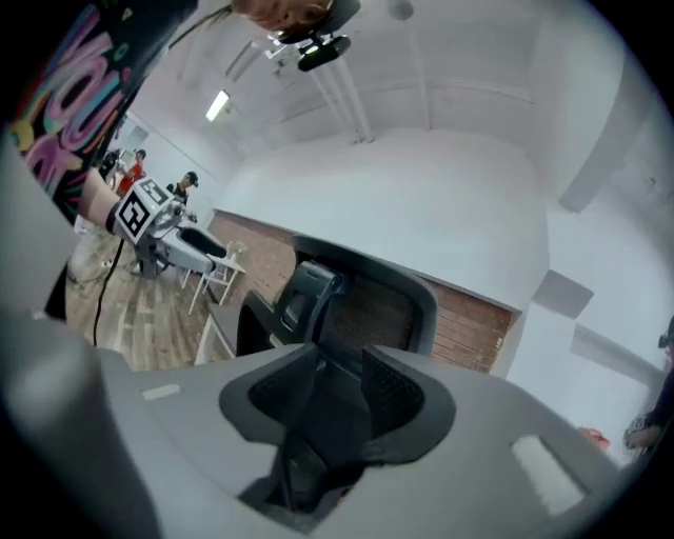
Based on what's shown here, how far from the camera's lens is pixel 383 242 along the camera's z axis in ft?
3.672

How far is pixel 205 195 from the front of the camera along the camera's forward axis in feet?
10.666

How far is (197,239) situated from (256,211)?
233.6 cm

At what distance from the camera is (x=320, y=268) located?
20.0cm

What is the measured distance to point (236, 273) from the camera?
185.9 cm

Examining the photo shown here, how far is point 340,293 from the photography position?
0.205m

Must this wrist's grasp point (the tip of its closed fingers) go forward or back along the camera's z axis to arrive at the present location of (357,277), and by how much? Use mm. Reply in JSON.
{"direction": "forward", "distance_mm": 107}

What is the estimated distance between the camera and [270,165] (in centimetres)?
260.3

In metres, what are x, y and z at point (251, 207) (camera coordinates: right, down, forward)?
(-1.455, -0.980, 2.310)

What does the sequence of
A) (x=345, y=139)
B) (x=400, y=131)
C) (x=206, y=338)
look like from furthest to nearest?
(x=345, y=139) > (x=400, y=131) > (x=206, y=338)

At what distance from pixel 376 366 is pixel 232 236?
314.1 centimetres

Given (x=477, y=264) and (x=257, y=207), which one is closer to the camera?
(x=477, y=264)

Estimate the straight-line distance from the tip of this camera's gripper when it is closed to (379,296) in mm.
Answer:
120

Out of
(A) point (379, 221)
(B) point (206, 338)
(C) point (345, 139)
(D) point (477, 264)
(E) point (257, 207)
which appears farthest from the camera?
(E) point (257, 207)

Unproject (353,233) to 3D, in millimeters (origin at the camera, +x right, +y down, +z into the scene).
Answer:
(108, -283, 1277)

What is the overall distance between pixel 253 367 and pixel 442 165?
5.371 ft

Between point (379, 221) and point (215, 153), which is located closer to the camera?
point (379, 221)

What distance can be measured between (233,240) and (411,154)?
2841 mm

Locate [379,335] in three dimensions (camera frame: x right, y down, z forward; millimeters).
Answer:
(57, 97, 214)

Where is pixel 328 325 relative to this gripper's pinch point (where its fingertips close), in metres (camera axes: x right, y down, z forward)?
(-0.012, 0.037, 0.131)

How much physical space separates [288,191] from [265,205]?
1.392 feet

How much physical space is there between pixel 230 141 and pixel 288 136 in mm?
2140

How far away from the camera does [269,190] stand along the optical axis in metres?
2.226

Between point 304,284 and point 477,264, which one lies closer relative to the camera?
point 304,284

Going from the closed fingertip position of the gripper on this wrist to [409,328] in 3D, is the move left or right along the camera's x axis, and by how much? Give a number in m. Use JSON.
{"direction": "right", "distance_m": 0.101}

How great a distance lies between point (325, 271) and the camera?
19.4 centimetres

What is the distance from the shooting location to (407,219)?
1084 mm
